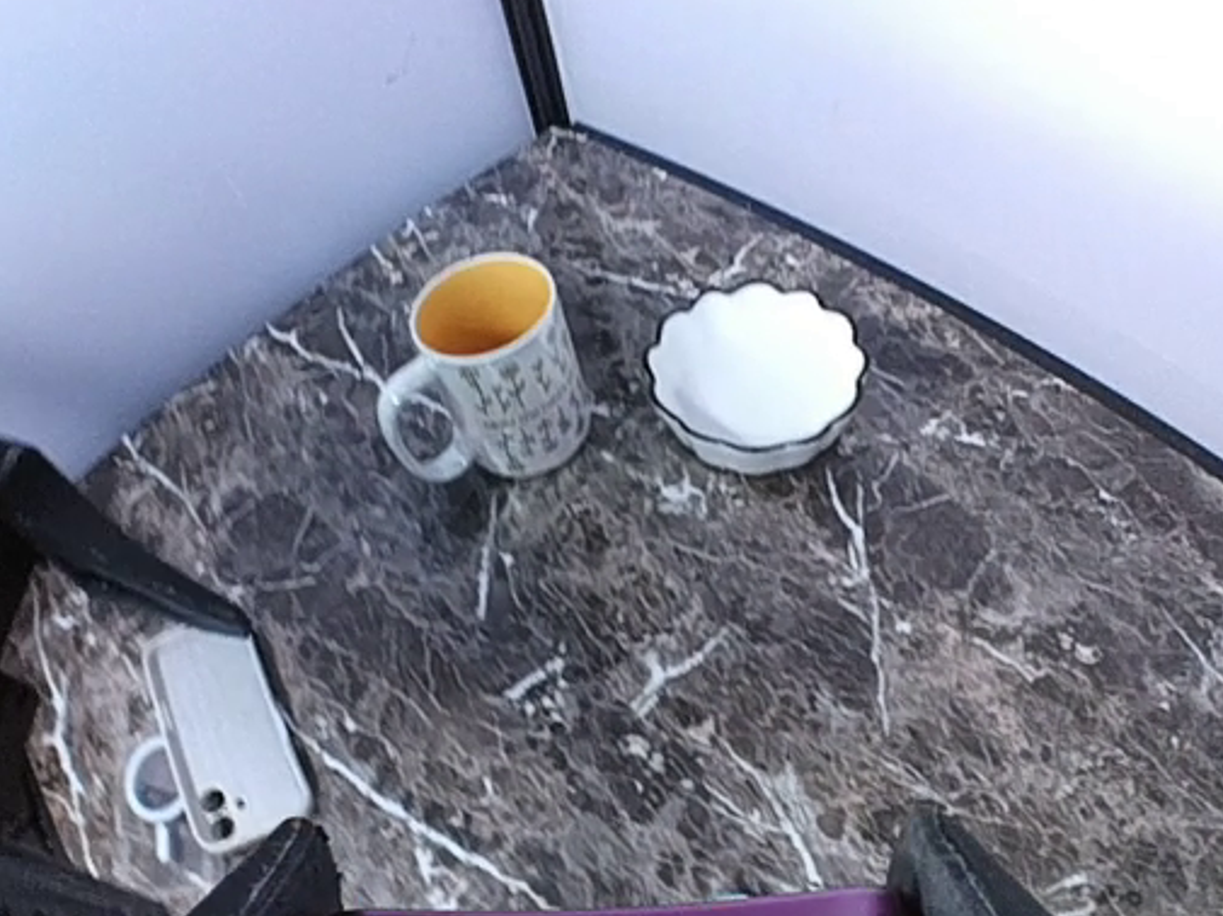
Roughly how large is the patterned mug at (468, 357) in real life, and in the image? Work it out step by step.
Actual size ≈ 13.4 cm
Edge pixels: (441, 272), (505, 475)
Size in pixels = √((505 − 441)² + (475 − 272)²) = 213 px
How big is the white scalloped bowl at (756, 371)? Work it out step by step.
Actual size ≈ 13.5 cm
Edge pixels: (655, 399), (864, 355)
Size in pixels = √((864 − 655)² + (399 − 355)²) = 214 px
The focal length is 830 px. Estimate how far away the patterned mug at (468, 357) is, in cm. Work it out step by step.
Depth = focal length × actual size ÷ size in pixels = 830 × 13.4 ÷ 213 = 52.2 cm
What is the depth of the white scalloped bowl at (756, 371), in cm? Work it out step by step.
Depth = focal length × actual size ÷ size in pixels = 830 × 13.5 ÷ 214 = 52.4 cm
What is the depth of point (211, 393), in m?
0.644
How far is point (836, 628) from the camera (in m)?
0.444
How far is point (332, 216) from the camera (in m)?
0.733
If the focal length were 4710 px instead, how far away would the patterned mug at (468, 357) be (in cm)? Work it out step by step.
Depth = focal length × actual size ÷ size in pixels = 4710 × 13.4 ÷ 213 = 296.3 cm
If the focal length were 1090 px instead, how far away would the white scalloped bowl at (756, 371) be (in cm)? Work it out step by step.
Depth = focal length × actual size ÷ size in pixels = 1090 × 13.5 ÷ 214 = 68.8 cm
